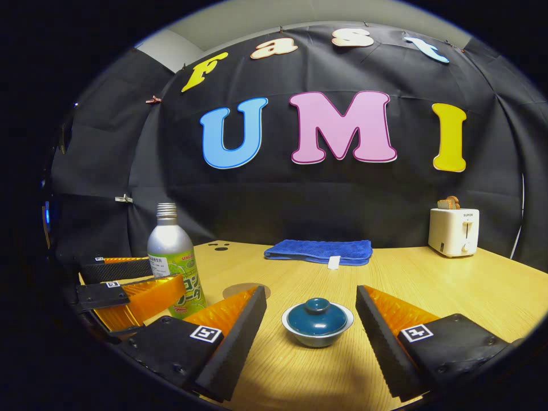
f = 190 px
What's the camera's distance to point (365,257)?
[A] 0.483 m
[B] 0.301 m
A
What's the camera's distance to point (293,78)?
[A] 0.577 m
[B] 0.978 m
A
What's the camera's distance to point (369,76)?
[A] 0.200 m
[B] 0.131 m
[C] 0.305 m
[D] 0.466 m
D
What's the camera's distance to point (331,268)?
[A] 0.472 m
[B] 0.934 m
A
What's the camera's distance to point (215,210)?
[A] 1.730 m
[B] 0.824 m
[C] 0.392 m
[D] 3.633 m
B
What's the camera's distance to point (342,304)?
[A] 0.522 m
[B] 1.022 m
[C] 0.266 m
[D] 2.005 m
C
